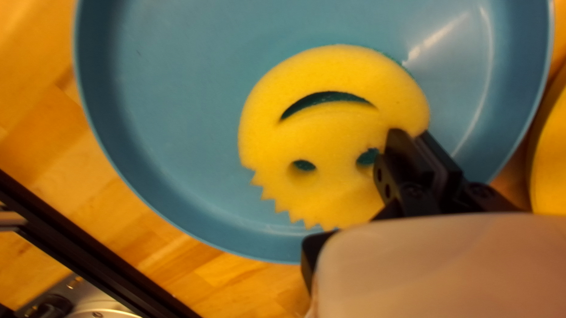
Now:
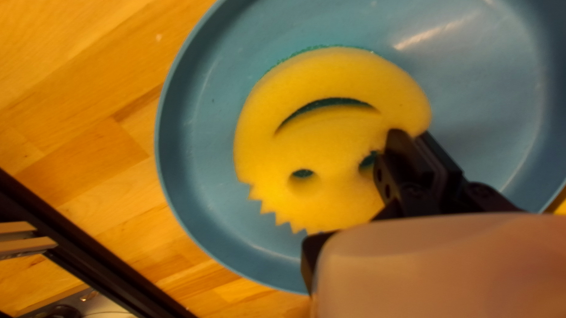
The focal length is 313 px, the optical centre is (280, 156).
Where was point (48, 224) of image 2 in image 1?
[19, 202]
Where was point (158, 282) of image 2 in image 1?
[138, 265]
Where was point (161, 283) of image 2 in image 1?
[142, 266]
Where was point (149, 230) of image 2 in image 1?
[116, 205]
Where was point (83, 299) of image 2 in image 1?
[70, 286]
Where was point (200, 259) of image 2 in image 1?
[173, 235]
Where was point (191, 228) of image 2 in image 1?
[141, 190]
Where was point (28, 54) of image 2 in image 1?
out of view
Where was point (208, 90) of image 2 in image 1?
[131, 41]
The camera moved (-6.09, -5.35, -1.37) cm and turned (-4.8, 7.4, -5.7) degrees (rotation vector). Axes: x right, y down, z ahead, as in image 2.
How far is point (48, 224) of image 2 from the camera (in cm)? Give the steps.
Match in image 1: (19, 202)
Lens distortion: small
Corrected for the turn = (19, 202) rotated by (4.8, -7.4, 5.7) degrees = (-59, 148)
Parallax in x = -59 - 48 = -107 px
Pixels from centre = -59 - 280 = -339 px
Depth = (focal length × move right - pixels from centre × move ahead) / parallax = (313 × (-6.09) - (-339) × (-1.37)) / (-107) = (-1906.17 - 464.43) / (-107) = -2370.6 / (-107) = 22.2 cm
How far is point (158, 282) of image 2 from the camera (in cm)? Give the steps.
Match in image 1: (138, 265)
Lens distortion: small
Corrected for the turn = (138, 265) rotated by (4.8, -7.4, 5.7) degrees = (81, 226)
Parallax in x = 81 - 158 = -77 px
Pixels from centre = 81 - 280 = -199 px
Depth = (focal length × move right - pixels from centre × move ahead) / parallax = (313 × (-6.09) - (-199) × (-1.37)) / (-77) = (-1906.17 - 272.63) / (-77) = -2178.8 / (-77) = 28.3 cm
